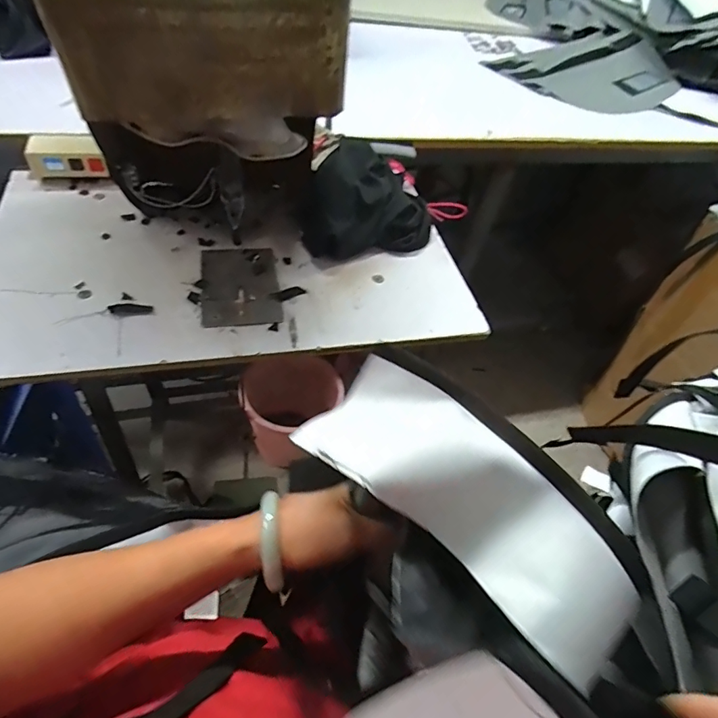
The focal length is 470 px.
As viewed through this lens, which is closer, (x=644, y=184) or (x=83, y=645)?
(x=83, y=645)

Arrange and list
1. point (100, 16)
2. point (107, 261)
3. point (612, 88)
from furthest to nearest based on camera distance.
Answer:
point (612, 88)
point (107, 261)
point (100, 16)

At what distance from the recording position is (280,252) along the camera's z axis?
2.105 feet

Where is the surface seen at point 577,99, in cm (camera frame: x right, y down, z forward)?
(50.0, -59.4, 106.8)

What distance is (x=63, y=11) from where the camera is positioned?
34.3 centimetres

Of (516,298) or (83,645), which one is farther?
(516,298)

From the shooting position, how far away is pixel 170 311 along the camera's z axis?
0.55 m

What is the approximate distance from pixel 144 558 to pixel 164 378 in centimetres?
85.3

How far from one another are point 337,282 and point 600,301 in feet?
3.80

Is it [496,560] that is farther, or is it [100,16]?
[100,16]

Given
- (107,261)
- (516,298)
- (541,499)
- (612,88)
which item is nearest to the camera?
(541,499)

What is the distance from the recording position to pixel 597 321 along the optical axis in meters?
1.49

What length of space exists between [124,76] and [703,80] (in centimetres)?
126.4

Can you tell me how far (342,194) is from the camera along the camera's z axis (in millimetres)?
628

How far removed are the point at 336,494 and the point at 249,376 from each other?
0.74 metres

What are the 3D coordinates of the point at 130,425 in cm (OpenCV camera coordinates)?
(-56.7, 16.5, 116.2)

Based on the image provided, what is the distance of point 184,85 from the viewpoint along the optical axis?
1.281 feet

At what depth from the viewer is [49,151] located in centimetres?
67.1

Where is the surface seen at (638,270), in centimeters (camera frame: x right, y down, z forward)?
(82.6, -26.3, 138.2)

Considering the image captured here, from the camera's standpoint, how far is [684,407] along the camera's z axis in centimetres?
49.0

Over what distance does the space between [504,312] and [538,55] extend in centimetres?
76.7

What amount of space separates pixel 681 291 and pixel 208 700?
1.18 m

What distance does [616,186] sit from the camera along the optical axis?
4.331 feet
